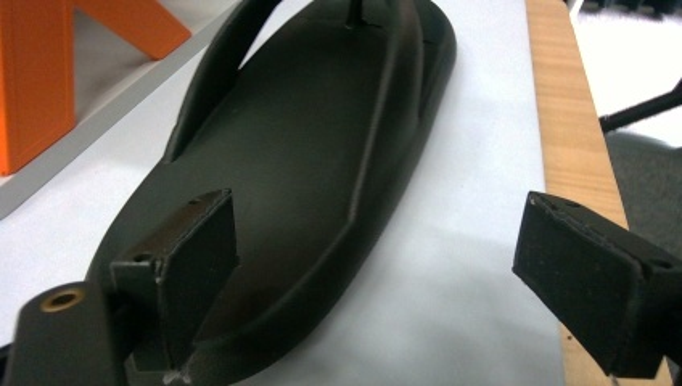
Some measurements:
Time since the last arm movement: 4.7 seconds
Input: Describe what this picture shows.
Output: A dark flip-flop lies on a white surface between the black jaws of a gripper, with part of an orange object at the upper left and a wooden edge on the right.
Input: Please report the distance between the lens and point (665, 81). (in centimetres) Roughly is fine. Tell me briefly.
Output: Close to 125 cm.
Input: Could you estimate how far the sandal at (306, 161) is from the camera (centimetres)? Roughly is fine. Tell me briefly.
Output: Close to 15 cm.
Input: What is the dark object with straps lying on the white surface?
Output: It is a flip-flop sandal.
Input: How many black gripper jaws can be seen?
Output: There are two black gripper jaws.
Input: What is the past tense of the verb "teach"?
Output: The past tense of "teach" is "taught".
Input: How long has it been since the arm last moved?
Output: It has been 4.7 seconds since the arm last moved.
